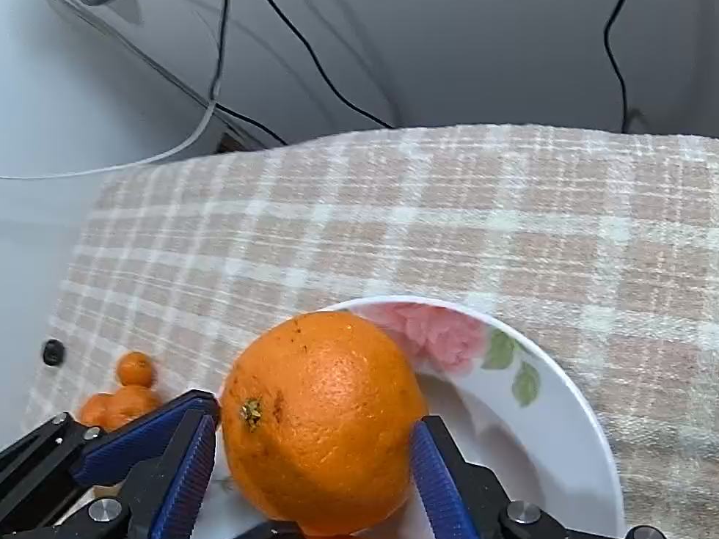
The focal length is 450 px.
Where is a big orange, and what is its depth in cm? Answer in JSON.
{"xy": [322, 403], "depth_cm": 11.6}
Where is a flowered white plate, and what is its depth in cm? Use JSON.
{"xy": [517, 416], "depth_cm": 13.1}
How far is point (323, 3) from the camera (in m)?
0.314
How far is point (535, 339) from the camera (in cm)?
15.4
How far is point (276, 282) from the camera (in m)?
0.240
